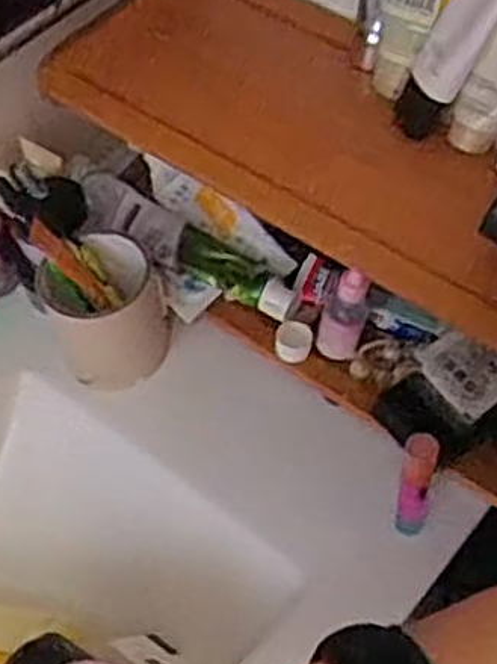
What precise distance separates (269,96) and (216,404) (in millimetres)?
228

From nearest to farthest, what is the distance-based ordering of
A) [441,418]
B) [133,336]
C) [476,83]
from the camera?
[476,83] → [441,418] → [133,336]

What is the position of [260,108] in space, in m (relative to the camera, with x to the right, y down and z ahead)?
(0.008, -0.153, 0.656)

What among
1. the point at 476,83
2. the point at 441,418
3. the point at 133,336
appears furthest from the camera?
the point at 133,336

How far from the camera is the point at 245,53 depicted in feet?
2.284

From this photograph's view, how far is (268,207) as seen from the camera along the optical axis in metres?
0.601

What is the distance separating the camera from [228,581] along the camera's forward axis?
67.2 cm

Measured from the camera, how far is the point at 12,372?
73.7 cm

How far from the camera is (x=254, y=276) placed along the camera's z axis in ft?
2.393

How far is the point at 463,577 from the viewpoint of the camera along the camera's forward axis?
63.2 centimetres

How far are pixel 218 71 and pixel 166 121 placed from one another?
2.55 inches

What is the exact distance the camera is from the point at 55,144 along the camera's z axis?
76.8 centimetres

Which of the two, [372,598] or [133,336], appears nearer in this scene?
[372,598]

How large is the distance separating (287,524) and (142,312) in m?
0.201

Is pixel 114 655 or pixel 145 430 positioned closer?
pixel 114 655

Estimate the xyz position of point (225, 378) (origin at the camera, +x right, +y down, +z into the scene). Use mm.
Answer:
(-17, 36, 722)

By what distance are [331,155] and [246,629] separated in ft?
1.081

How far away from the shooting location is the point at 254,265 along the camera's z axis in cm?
73.6

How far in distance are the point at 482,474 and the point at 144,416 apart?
25.2cm

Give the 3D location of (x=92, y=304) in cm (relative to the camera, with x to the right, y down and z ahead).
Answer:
(-11.4, -2.0, 69.3)

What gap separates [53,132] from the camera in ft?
2.496

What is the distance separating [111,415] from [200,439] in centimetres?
7.3
